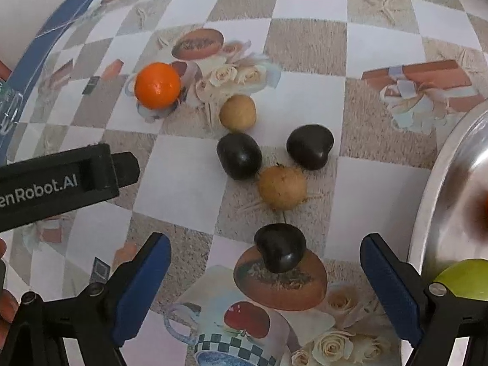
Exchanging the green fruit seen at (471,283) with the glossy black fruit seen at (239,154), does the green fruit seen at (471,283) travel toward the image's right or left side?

left

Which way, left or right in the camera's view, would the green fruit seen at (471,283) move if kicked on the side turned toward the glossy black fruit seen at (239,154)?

right

